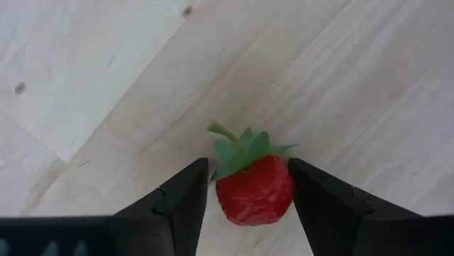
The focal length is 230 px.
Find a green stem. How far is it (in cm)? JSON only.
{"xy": [216, 128], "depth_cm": 10.7}
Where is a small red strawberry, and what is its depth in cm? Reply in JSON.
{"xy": [254, 183], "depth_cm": 8.8}
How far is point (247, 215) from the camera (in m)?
0.088
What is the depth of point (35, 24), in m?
0.101
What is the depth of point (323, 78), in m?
0.103
